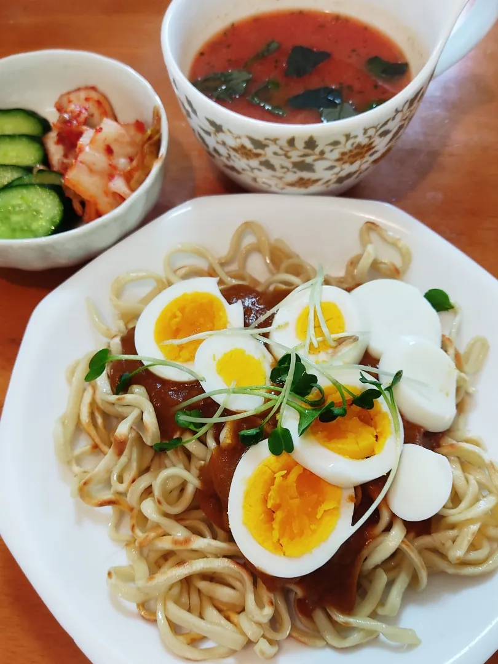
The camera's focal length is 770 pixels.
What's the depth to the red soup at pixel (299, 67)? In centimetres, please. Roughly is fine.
33 centimetres, roughly.

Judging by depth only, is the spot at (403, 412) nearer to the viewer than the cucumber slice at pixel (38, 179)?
Yes.

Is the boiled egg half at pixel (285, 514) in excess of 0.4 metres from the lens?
No.

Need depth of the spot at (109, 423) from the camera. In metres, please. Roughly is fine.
0.33 metres or so.

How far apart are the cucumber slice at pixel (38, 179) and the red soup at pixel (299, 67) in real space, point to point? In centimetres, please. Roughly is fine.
About 13 centimetres.

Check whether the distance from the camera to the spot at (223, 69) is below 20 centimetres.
No.

